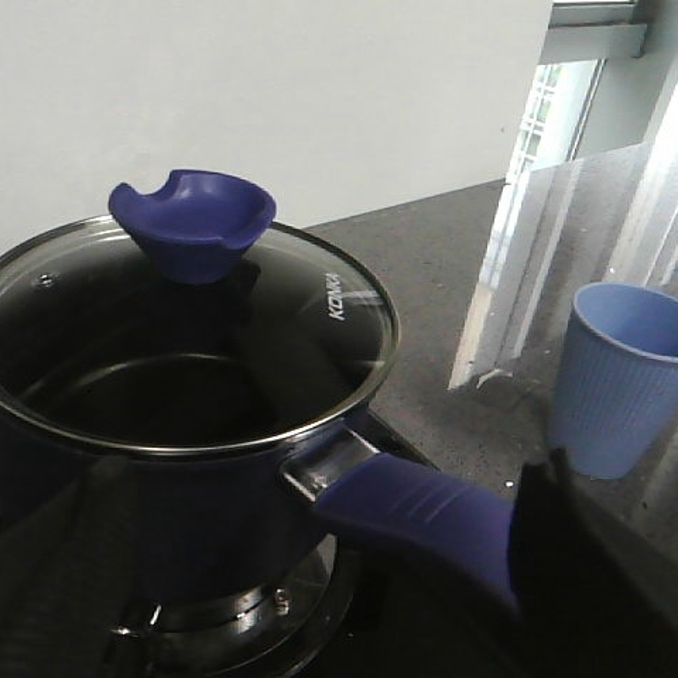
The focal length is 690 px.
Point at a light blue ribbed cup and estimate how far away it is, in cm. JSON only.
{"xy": [627, 399], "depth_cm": 39.2}
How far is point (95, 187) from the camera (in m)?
0.505
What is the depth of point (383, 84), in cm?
64.7
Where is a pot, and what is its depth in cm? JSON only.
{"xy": [62, 345], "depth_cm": 25.2}
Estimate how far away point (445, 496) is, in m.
0.207
